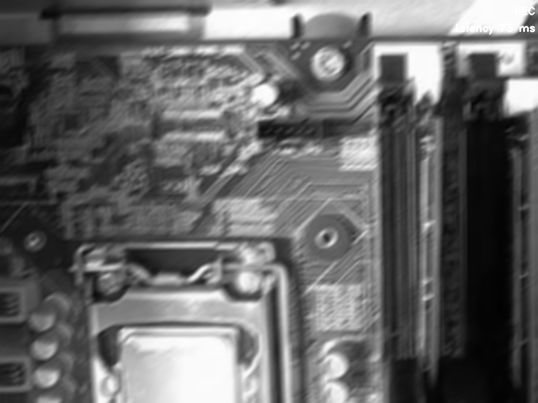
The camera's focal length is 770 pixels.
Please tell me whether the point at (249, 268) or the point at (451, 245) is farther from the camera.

the point at (249, 268)

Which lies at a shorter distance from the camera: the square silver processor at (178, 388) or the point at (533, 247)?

the point at (533, 247)

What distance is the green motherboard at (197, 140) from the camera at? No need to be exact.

19 cm

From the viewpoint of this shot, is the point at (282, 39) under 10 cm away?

no

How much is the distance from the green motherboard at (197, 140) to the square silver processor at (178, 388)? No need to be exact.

6 cm

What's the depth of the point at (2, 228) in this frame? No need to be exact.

21 cm

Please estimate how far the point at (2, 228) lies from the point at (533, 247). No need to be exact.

13 cm

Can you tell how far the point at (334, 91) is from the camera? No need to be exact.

19 cm

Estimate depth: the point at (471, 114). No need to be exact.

17 cm

